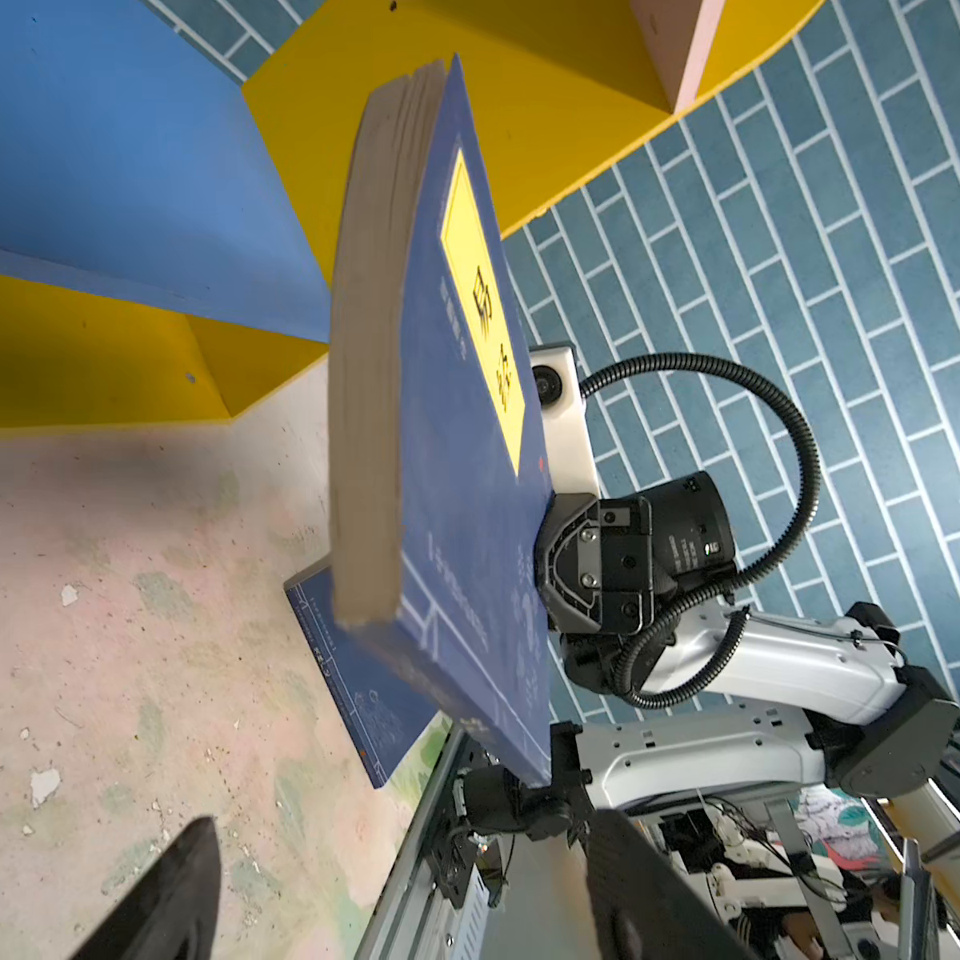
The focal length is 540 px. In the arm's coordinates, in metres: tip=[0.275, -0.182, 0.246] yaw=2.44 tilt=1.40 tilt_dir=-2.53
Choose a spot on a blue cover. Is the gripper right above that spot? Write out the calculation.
Blue cover: pixel (383, 711)
Spot straight below the gripper: left of the picture
Offset right in the picture ≈ 0.305 m
Offset up in the picture ≈ 0.221 m
Picture right, in the arm's axes = (cos(yaw), sin(yaw)) = (cos(2.44), sin(2.44)) = (-0.764, 0.645)
Picture up, in the arm's axes = (-sin(yaw), cos(yaw)) = (-0.645, -0.764)
Move = offset right × picture right + offset up × picture up = 0.305 × (-0.764, 0.645) + 0.221 × (-0.645, -0.764) = (-0.376, 0.028) m
New position = tip + move = (0.275, -0.182) + (-0.376, 0.028) = (-0.101, -0.154) m
Length of the move = √((-0.376)² + 0.028²) = 0.377 m
Lined up (within 0.02 m)? 0.377 ≥ 0.02, so no
